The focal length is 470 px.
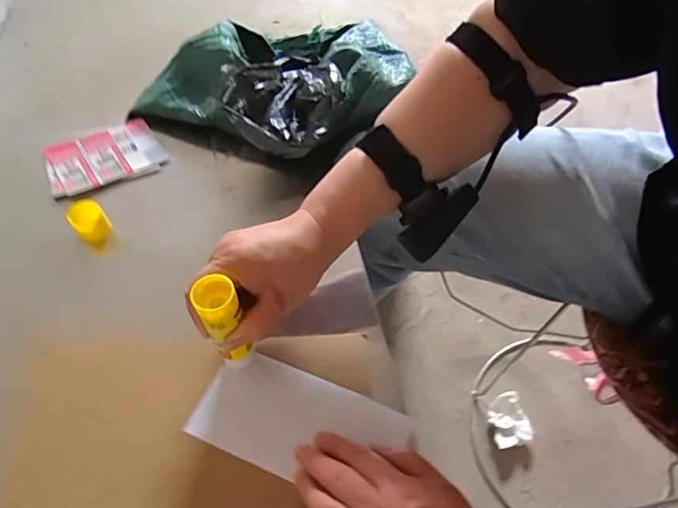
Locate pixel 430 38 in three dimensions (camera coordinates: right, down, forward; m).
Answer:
(0.307, -0.715, 1.580)

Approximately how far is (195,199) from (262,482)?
0.326 meters

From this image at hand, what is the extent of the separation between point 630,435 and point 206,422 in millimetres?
817

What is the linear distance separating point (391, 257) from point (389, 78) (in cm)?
21.0

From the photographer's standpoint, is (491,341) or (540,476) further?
(491,341)

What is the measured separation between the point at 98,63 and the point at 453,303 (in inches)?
58.24

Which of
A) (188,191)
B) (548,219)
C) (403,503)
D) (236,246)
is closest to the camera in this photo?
(403,503)

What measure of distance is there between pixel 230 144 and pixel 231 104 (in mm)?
76

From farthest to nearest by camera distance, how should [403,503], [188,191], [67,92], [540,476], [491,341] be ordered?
[67,92] > [491,341] > [540,476] > [188,191] > [403,503]

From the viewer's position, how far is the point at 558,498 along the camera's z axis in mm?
771

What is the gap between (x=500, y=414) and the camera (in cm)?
83.9

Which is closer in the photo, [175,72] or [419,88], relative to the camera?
[419,88]

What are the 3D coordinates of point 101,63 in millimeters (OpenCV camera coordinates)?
(-820, -657, 1677)

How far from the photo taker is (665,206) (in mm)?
392

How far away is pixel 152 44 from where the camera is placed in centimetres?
178.3

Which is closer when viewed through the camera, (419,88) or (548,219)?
(419,88)

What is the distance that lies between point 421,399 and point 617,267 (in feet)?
1.820

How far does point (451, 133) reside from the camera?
1.173ft

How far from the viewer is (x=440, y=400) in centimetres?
89.1

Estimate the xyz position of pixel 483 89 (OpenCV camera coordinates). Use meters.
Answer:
(0.105, -0.120, 0.343)

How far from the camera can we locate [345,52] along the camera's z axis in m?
0.571

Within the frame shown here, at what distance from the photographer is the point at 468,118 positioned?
13.88 inches

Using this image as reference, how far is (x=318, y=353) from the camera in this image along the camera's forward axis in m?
0.411
